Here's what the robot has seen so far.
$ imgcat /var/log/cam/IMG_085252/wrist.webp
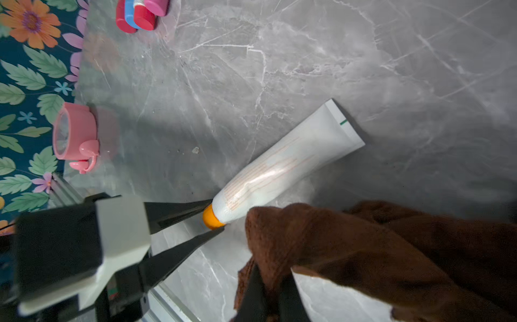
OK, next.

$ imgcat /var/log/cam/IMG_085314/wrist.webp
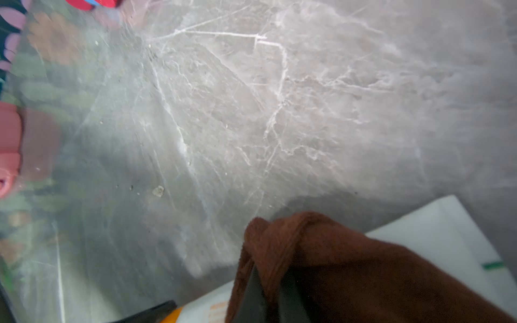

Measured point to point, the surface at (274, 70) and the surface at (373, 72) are 56 mm apart.
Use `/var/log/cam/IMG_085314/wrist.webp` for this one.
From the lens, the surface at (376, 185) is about 89 mm away.
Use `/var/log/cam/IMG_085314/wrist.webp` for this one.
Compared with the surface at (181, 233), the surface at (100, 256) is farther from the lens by 32 mm.
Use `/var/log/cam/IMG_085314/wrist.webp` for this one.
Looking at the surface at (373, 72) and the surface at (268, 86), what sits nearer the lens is the surface at (373, 72).
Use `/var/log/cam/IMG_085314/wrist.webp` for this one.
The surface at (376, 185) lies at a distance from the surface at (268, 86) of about 81 mm.
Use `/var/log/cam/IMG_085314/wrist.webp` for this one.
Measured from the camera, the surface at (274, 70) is 116 mm away.
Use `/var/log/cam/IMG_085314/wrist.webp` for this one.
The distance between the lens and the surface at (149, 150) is 153 mm.
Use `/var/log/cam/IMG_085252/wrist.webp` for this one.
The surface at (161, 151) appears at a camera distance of 284 mm.
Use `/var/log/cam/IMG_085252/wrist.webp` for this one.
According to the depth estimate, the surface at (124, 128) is 347 mm from the camera.
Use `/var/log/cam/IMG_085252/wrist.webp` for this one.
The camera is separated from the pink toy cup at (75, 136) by 376 mm.
